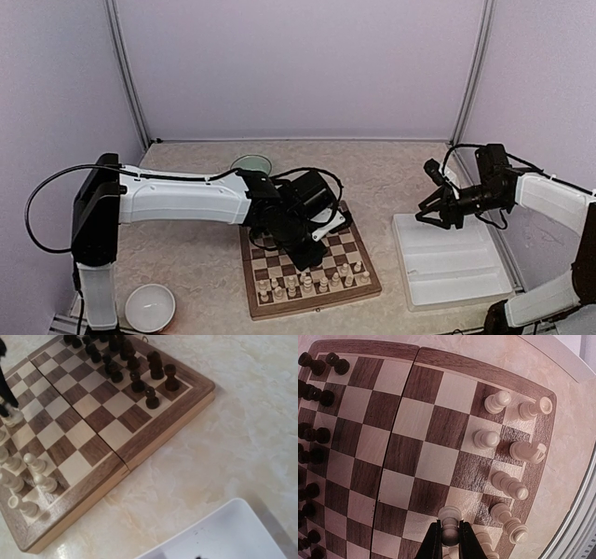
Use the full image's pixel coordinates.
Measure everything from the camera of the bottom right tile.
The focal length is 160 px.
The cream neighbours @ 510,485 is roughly 14 millimeters across.
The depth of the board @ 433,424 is 132 millimeters.
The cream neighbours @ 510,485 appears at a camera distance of 107 millimeters.
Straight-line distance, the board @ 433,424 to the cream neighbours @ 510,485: 75 millimeters.
